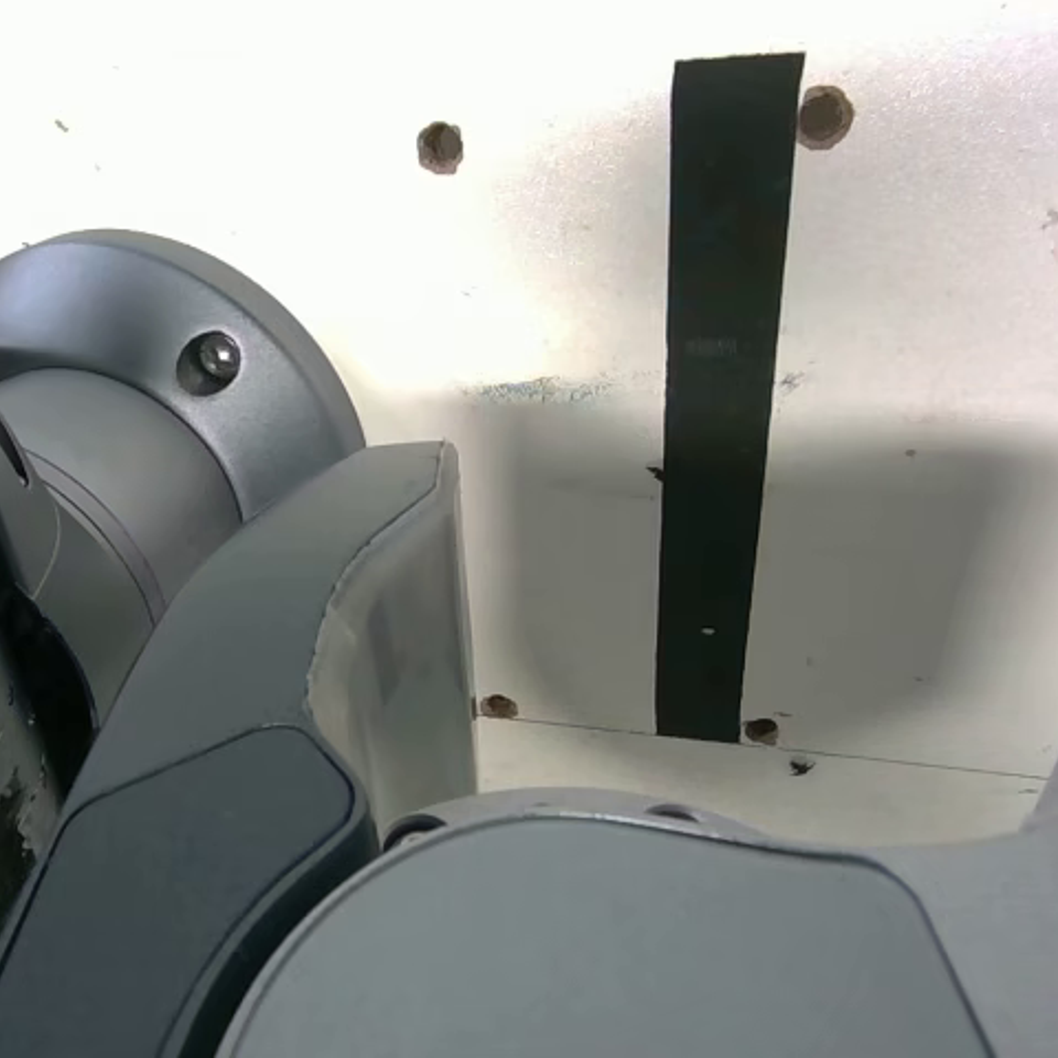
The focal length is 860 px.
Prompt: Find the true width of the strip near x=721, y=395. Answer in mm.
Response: roughly 19 mm

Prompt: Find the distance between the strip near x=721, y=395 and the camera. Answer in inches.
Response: roughly 6.5 in

